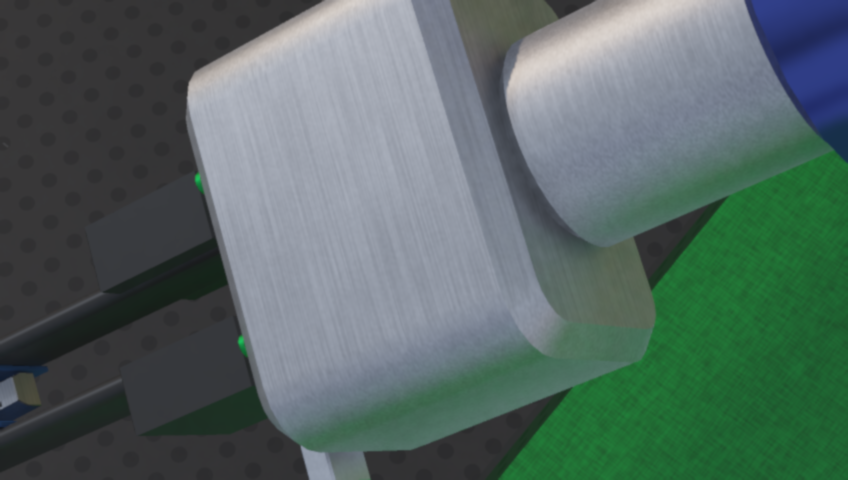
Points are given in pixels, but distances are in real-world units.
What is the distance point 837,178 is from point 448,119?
4.333 ft

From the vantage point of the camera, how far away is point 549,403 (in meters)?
0.611

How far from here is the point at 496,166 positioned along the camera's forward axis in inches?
12.70

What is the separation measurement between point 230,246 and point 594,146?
74 millimetres

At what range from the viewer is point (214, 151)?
35.0cm

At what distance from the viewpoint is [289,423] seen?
339 millimetres

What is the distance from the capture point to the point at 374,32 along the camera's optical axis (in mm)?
333

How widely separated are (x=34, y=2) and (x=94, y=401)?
0.307m

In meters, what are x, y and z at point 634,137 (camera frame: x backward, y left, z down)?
(-0.316, -0.036, -0.018)

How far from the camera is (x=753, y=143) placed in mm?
312

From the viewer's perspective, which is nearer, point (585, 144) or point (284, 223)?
point (585, 144)

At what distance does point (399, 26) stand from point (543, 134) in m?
0.033

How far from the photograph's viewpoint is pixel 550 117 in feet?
1.056

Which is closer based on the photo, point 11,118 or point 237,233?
point 237,233

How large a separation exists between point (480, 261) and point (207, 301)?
31.1 cm

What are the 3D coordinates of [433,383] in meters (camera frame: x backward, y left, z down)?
(-0.327, -0.002, 0.026)

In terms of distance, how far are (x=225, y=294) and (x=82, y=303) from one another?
0.228 meters

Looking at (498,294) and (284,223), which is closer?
(498,294)

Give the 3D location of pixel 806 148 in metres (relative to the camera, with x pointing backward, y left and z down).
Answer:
(-0.314, -0.066, -0.016)

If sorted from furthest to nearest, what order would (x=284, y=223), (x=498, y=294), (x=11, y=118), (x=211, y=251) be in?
(x=11, y=118), (x=211, y=251), (x=284, y=223), (x=498, y=294)

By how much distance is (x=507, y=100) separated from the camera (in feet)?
1.074

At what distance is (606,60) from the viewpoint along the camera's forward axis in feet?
1.041

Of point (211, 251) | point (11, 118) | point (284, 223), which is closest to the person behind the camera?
point (284, 223)
